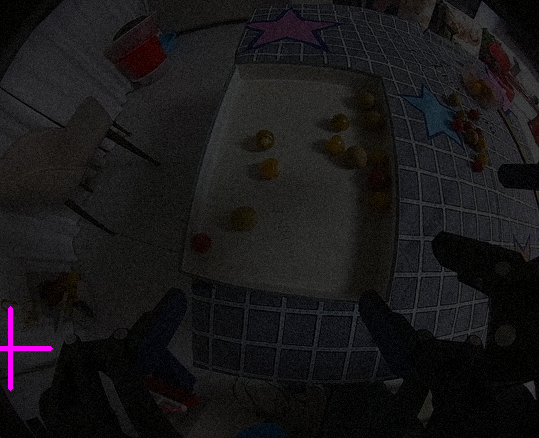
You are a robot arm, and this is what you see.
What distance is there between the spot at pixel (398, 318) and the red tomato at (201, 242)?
19.1 cm
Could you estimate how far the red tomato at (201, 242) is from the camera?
21.1 cm
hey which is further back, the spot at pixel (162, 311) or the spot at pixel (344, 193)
the spot at pixel (344, 193)
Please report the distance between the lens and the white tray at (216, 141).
23.0 cm
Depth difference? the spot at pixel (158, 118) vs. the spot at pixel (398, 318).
87.9 cm
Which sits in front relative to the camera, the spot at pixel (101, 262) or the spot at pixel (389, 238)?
the spot at pixel (389, 238)
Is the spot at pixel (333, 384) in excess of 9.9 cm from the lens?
yes
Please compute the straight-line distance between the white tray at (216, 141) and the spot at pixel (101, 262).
114.2 cm
